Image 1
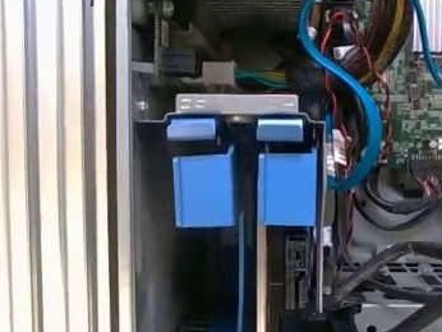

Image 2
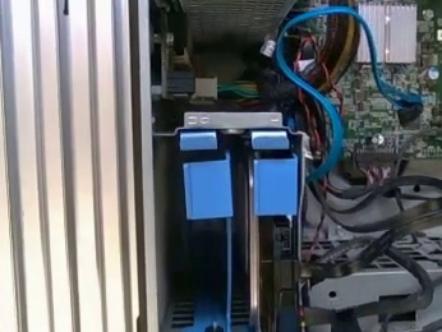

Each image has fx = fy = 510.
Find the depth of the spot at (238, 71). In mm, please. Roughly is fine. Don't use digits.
Three hundred sixty millimetres

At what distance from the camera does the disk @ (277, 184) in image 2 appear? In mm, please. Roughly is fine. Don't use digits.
Two hundred thirty-one millimetres

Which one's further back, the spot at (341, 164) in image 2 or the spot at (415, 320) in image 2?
The spot at (341, 164) in image 2

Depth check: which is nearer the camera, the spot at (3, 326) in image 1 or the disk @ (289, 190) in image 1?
The disk @ (289, 190) in image 1

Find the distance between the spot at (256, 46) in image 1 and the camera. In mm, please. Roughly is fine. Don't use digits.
Three hundred eleven millimetres

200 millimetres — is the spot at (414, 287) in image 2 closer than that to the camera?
No

